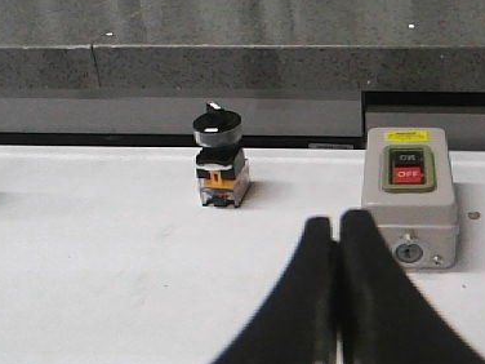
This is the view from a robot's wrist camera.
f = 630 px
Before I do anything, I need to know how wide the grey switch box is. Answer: 2.2 inches
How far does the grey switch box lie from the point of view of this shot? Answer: 15.2 inches
